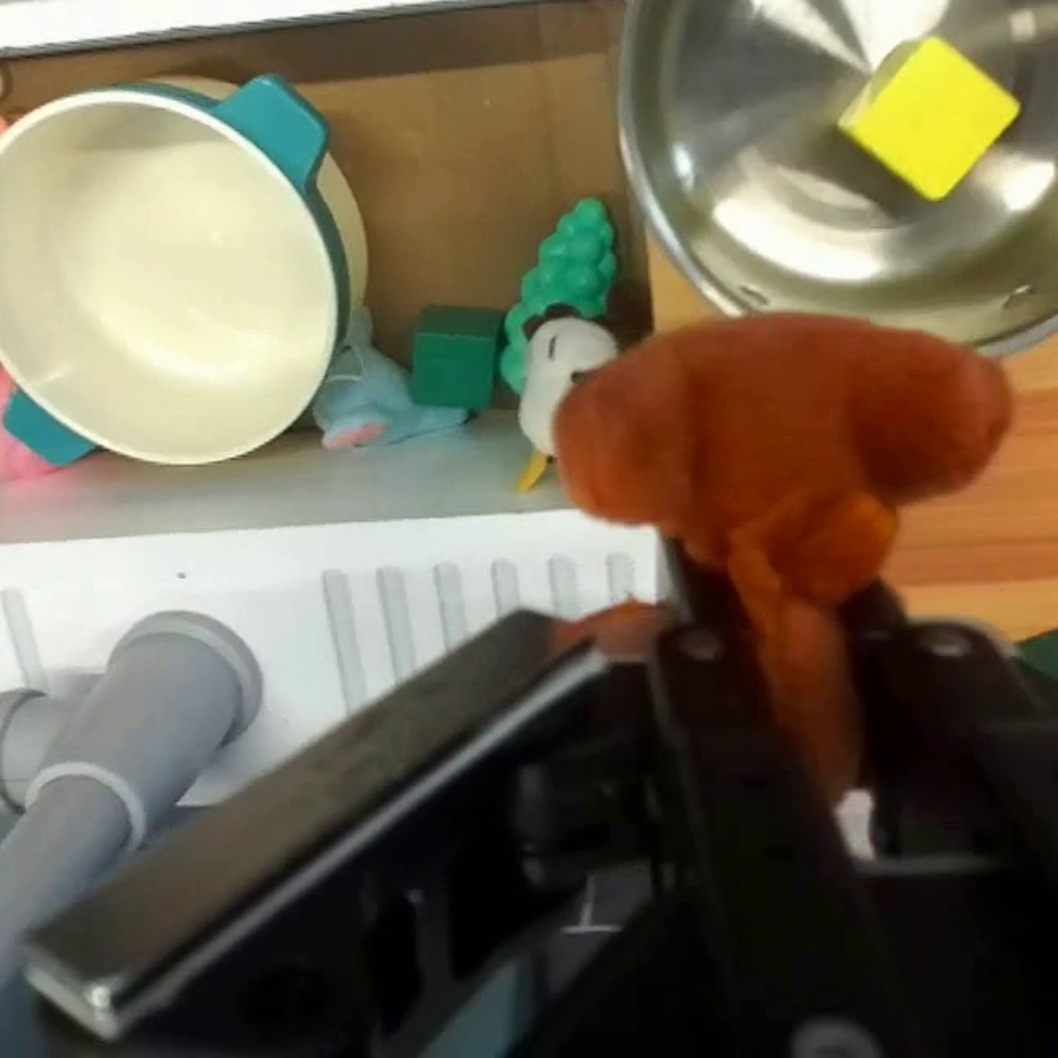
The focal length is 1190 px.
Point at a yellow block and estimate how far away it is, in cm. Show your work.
Location: (932, 120)
Edge pixels: (874, 70), (981, 160)
Apparent size = √((981 − 874)² + (160 − 70)²) = 140 px
Physical size ≈ 3.7 cm
Distance from the camera = focal length × physical size ÷ apparent size = 1190 × 3.7 ÷ 140 = 31.4 cm
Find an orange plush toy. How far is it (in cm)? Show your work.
Location: (781, 417)
Edge pixels: (552, 426), (884, 568)
Apparent size = √((884 − 552)² + (568 − 426)²) = 361 px
Physical size ≈ 4.5 cm
Distance from the camera = focal length × physical size ÷ apparent size = 1190 × 4.5 ÷ 361 = 14.8 cm
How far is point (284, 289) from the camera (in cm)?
42.5
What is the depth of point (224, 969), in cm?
8.2
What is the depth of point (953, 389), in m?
0.14
